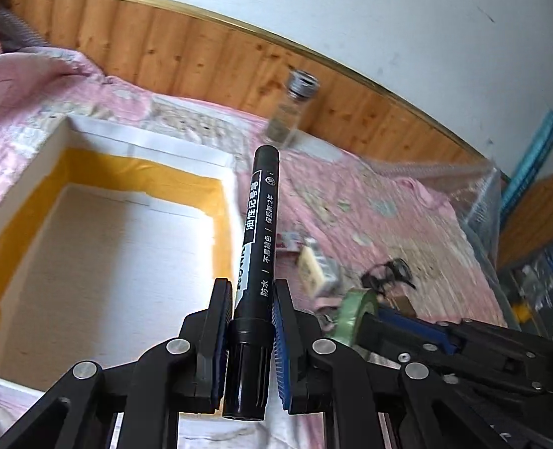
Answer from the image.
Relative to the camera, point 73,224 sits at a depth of 32.8 centimeters.
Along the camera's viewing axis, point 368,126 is 78.3 centimeters out.
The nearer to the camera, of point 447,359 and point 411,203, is point 447,359.
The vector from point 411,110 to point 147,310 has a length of 80.0 centimeters.
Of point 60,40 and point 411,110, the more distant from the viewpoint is point 411,110.
